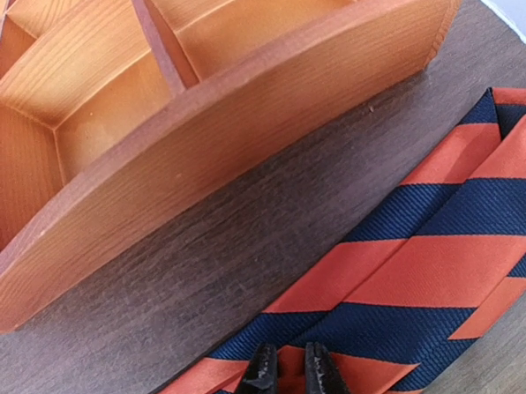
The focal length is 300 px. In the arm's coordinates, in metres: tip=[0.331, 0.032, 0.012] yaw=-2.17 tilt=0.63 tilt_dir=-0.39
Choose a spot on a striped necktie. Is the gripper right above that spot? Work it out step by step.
Striped necktie: pixel (424, 276)
Going straight down, the gripper lands at: (291, 356)
Gap right in the picture ~ 0.044 m
Gap up in the picture ~ 0.025 m
Picture right, in the arm's axes = (cos(yaw), sin(yaw)) = (cos(-2.17), sin(-2.17)) = (-0.564, -0.826)
Picture up, in the arm's axes = (-sin(yaw), cos(yaw)) = (0.826, -0.564)
Move = gap right * picture right + gap up * picture up = 0.044 * (-0.564, -0.826) + 0.025 * (0.826, -0.564) = (-0.004, -0.050) m
Target = tip + move = (0.331, 0.032) + (-0.004, -0.050) = (0.327, -0.018) m
Length of the move = sqrt((-0.004)**2 + (-0.050)**2) = 0.050 m
Lined up (within 0.02 m)? 0.050 >= 0.02, so no
